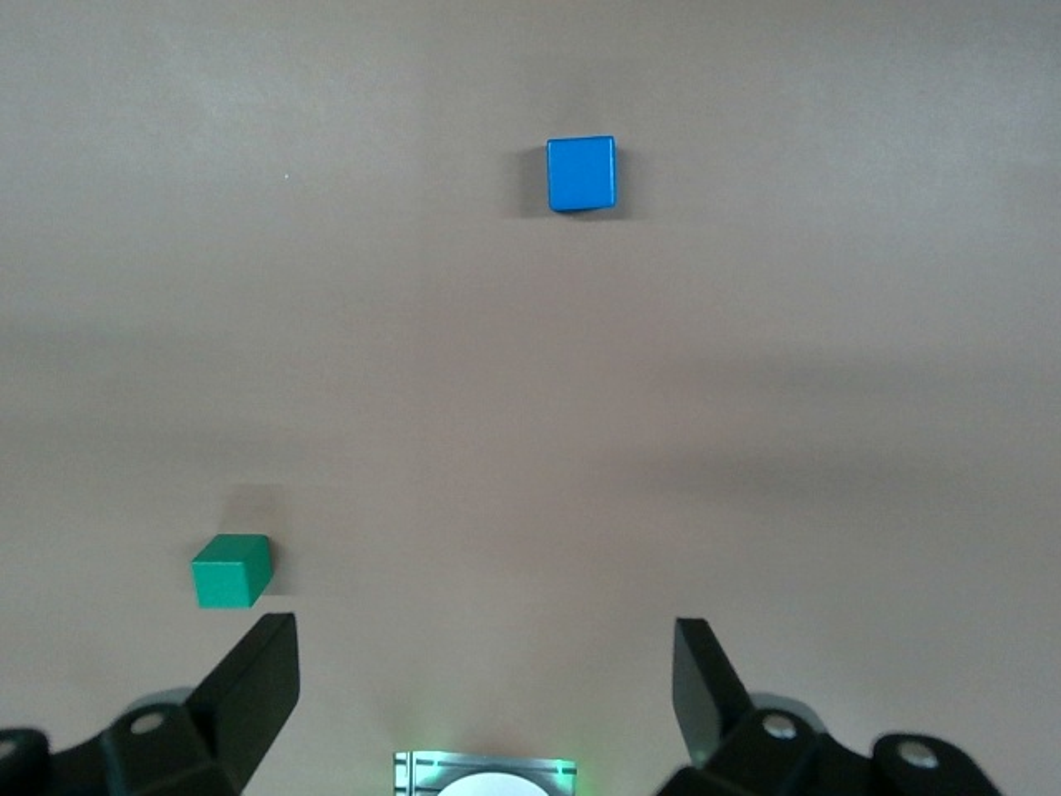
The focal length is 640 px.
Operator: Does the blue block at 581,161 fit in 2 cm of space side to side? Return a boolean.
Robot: False
